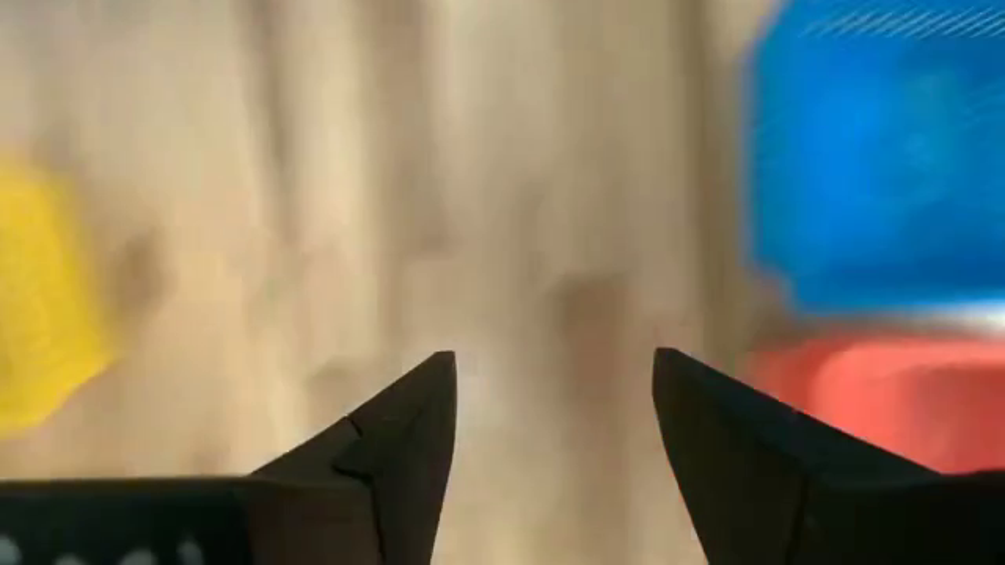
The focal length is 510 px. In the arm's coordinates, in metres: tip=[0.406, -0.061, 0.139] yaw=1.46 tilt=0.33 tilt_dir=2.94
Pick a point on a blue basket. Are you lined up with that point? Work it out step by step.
Blue basket: at (880, 157)
Going straight down, the gripper lands at: (525, 313)
Offset right in the picture ≈ 0.174 m
Offset up in the picture ≈ 0.077 m
Picture right, in the arm's axes = (cos(yaw), sin(yaw)) = (cos(1.46), sin(1.46)) = (0.111, 0.994)
Picture up, in the arm's axes = (-sin(yaw), cos(yaw)) = (-0.994, 0.111)
Move = offset right * picture right + offset up * picture up = 0.174 * (0.111, 0.994) + 0.077 * (-0.994, 0.111) = (-0.057, 0.182) m
Goal = tip + move = (0.406, -0.061) + (-0.057, 0.182) = (0.349, 0.121) m
Length of the move = sqrt((-0.057)^2 + 0.182^2) = 0.191 m
Lined up (within 0.02 m)? 0.191 >= 0.02, so no
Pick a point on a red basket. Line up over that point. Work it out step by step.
Red basket: at (880, 399)
Going straight down, the gripper lands at: (525, 313)
Offset right in the picture ≈ 0.180 m
Offset up in the picture ≈ -0.044 m
Picture right, in the arm's axes = (cos(yaw), sin(yaw)) = (cos(1.46), sin(1.46)) = (0.111, 0.994)
Picture up, in the arm's axes = (-sin(yaw), cos(yaw)) = (-0.994, 0.111)
Move = offset right * picture right + offset up * picture up = 0.180 * (0.111, 0.994) + (-0.044) * (-0.994, 0.111) = (0.064, 0.174) m
Goal = tip + move = (0.406, -0.061) + (0.064, 0.174) = (0.470, 0.113) m
Length of the move = sqrt(0.064^2 + 0.174^2) = 0.185 m
Lined up already (within 0.02 m)? 0.185 >= 0.02, so no
